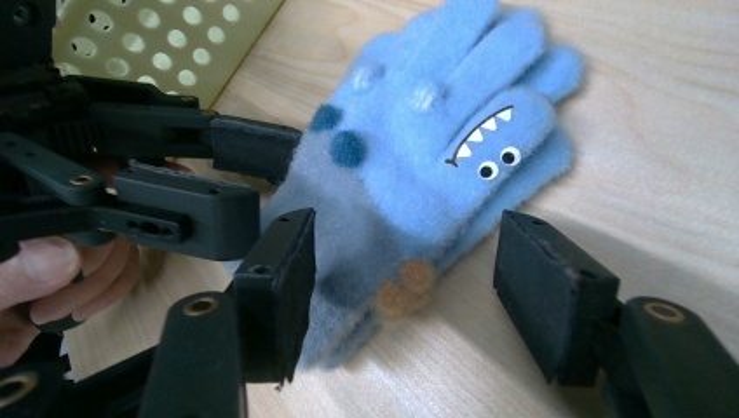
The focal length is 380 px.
Tell me if the glove located at x=445, y=148 is nearer to the camera than 20 centimetres.
Yes.
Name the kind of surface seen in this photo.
light wood-grain surface
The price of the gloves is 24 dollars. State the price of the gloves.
The gloves cost 24 dollars.
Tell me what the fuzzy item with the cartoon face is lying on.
on the wooden surface
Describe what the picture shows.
Black gripper jaws surround fuzzy blue and grey gloves with a toothy cartoon face, lying on a light wood surface near a pale yellow perforated container, with a person's hand at the left.
